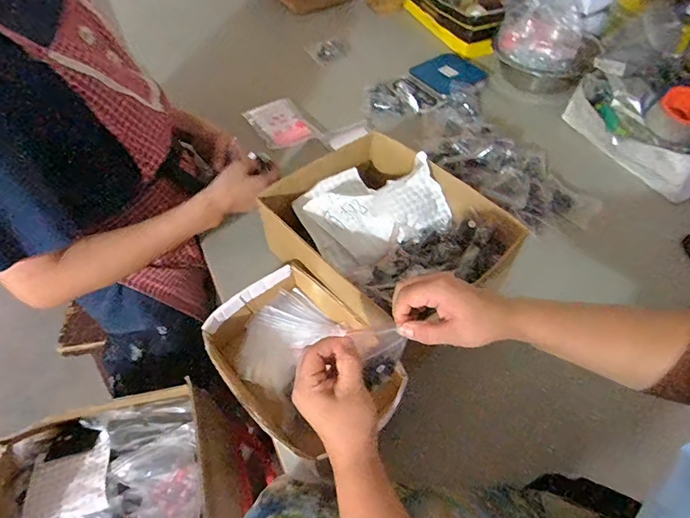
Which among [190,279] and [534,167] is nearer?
[190,279]

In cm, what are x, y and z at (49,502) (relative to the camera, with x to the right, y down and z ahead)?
(-45.0, 37.0, 63.7)

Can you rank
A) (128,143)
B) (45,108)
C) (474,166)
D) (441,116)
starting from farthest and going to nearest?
1. (441,116)
2. (474,166)
3. (128,143)
4. (45,108)

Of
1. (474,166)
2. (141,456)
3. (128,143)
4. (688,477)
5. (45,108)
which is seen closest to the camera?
(688,477)

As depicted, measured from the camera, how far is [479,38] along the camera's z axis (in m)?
1.10

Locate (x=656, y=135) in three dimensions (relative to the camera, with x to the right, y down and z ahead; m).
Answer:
(0.562, -0.224, 0.767)

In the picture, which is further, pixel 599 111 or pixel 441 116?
pixel 441 116

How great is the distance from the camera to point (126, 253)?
1.917 ft

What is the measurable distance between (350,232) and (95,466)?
560 mm

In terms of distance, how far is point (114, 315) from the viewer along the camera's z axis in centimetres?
72.8

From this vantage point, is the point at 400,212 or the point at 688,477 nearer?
the point at 688,477

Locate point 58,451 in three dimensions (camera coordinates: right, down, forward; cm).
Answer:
(-49.0, 33.0, 71.6)

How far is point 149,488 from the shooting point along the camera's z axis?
63.0cm

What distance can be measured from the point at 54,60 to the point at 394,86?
73.5 cm

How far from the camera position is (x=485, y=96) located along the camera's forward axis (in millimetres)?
1000

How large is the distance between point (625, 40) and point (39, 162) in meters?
1.25

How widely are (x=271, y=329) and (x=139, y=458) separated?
306 mm

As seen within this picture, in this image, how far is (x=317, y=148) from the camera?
92.7 centimetres

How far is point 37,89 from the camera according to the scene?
19.34 inches

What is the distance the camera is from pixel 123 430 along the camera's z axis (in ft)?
2.27

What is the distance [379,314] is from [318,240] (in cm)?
17.7

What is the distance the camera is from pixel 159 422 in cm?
70.3

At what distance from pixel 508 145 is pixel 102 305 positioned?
0.81m
